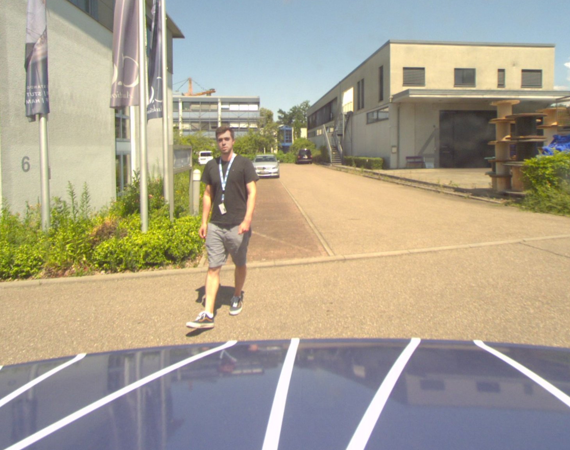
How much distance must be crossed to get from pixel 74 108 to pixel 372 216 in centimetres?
958

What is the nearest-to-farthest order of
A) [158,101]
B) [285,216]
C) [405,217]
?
[158,101], [405,217], [285,216]

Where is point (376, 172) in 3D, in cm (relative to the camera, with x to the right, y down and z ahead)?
(611, -347, 2309)

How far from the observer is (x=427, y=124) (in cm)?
2422

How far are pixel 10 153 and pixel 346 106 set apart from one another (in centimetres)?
3463

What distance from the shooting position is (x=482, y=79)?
23.7 m

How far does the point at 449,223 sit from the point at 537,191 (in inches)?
102

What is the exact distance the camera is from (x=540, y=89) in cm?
2411

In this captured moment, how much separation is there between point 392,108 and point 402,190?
11.5 metres

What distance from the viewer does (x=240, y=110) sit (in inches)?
2147

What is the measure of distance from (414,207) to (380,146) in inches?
692

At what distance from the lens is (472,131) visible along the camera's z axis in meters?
25.0

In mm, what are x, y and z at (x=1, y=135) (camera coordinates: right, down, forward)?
(-6496, -2079, 8173)

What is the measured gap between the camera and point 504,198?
971cm

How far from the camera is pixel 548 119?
8944 mm

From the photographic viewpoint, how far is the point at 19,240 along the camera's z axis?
594cm

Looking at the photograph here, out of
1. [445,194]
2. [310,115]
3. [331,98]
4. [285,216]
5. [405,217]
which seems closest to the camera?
[405,217]

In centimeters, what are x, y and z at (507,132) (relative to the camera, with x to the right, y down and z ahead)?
(673, -276, 1015)

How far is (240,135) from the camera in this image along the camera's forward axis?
45644 mm

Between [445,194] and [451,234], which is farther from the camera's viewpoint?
[445,194]

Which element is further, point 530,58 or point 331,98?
point 331,98

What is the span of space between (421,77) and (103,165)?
21128 mm
